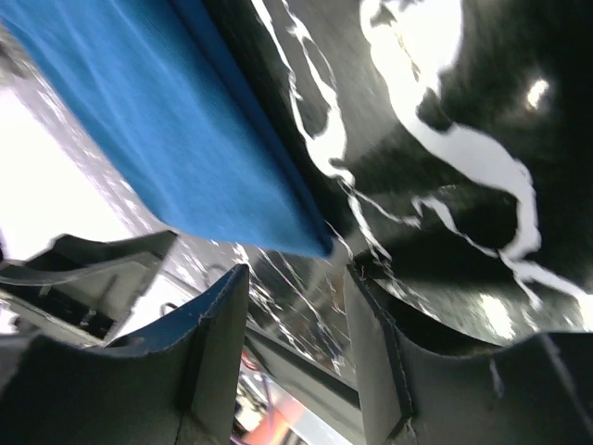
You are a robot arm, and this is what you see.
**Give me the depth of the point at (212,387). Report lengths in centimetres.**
I'd estimate 8.9 cm.

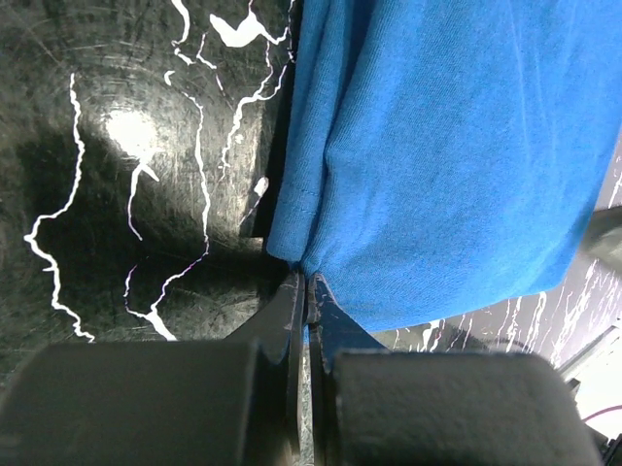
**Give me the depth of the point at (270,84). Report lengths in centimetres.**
I'd estimate 12.2 cm.

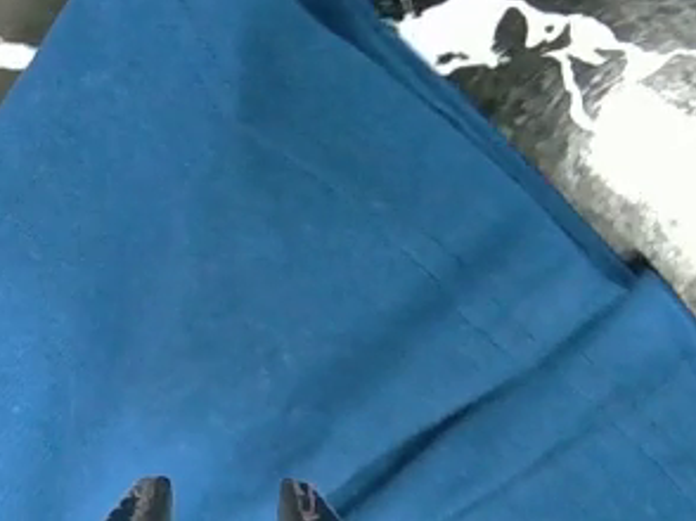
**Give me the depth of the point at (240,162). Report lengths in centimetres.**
I'd estimate 17.5 cm.

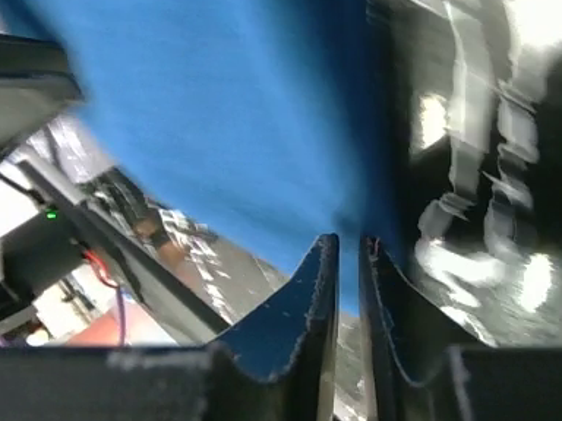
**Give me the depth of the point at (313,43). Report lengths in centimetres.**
I'd estimate 10.7 cm.

